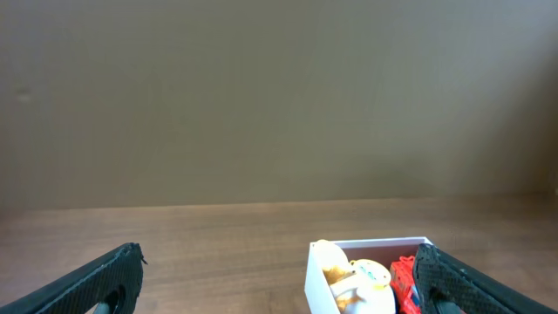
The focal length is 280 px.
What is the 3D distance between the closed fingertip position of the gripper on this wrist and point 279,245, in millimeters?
471

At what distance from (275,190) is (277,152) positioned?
99mm

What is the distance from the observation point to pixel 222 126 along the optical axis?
0.610m

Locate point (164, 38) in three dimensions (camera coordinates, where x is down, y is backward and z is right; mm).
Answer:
(-224, -529, -218)

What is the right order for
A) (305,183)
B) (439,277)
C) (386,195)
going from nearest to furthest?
(439,277), (305,183), (386,195)

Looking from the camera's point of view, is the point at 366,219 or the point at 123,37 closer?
the point at 123,37

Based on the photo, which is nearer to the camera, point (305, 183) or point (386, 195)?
point (305, 183)

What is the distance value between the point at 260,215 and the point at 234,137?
0.185 m

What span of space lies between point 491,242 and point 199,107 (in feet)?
2.228

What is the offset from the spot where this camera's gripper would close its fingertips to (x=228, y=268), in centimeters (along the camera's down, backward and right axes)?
(15.4, -38.3, -8.6)

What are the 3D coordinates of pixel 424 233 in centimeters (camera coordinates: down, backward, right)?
(16.5, -61.5, 31.4)

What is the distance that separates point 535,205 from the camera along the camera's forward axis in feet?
2.563

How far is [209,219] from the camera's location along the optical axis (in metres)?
0.613

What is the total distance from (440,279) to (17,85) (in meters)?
0.700

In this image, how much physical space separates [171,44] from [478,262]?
714mm

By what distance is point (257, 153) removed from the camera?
2.127ft

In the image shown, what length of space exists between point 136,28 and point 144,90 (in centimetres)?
11.2

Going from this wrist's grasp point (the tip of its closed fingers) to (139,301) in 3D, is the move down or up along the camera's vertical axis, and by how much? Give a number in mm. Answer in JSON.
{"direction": "down", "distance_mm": 172}

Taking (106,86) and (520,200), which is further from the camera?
(520,200)

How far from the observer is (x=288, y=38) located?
57.2 centimetres

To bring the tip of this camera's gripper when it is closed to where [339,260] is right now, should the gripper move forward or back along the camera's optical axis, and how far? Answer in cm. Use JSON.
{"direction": "forward", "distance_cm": 28.1}

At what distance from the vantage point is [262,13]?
0.546 metres

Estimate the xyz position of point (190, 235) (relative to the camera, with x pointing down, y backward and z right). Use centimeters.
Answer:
(15.3, -55.8, -17.7)

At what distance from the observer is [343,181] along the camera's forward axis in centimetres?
71.8

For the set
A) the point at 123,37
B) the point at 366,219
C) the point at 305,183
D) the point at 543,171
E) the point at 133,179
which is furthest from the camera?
the point at 543,171

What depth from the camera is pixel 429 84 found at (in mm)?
667

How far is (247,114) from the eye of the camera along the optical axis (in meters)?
0.611
